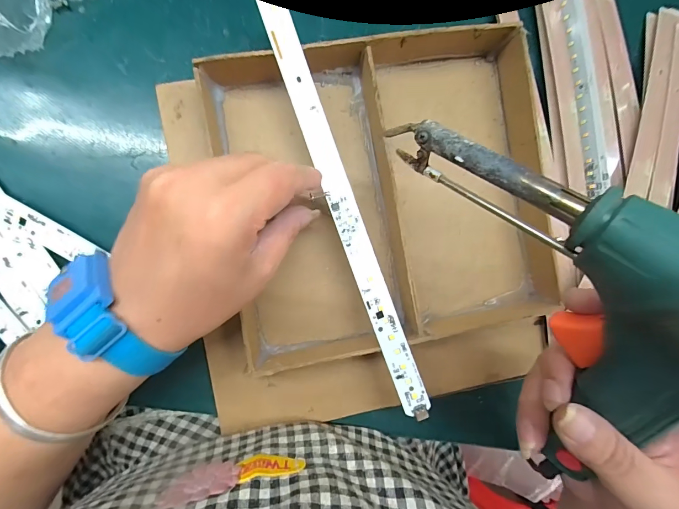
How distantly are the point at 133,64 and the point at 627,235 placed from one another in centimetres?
30.5

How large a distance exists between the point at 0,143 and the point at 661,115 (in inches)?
19.02

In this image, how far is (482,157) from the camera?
15.9 centimetres

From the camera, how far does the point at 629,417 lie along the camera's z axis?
15.1 centimetres

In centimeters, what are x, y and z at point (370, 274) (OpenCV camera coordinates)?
(2.0, 1.3, 22.7)

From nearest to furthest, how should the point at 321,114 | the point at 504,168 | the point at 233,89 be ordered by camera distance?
the point at 504,168 → the point at 321,114 → the point at 233,89

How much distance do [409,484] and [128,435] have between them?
0.207 meters

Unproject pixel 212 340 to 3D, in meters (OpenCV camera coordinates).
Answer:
(-0.090, 0.061, 0.249)

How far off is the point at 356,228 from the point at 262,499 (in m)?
0.155

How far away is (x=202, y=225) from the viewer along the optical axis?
14.2 cm

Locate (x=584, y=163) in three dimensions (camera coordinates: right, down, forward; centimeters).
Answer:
(19.2, -7.2, 27.4)

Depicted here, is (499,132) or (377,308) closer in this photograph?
(377,308)

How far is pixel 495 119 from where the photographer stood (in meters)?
0.271

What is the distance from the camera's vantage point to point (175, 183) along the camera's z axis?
147 mm

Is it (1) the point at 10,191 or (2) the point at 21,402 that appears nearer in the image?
(2) the point at 21,402

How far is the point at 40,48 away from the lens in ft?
0.779

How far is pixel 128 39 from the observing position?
247mm

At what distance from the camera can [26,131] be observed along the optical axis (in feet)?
0.777

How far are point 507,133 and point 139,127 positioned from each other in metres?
0.273

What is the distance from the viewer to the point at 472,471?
608 mm

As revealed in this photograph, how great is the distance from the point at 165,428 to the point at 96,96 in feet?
0.797

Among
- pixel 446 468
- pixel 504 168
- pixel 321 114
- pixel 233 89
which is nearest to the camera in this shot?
pixel 504 168

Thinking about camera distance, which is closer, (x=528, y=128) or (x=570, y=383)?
(x=570, y=383)
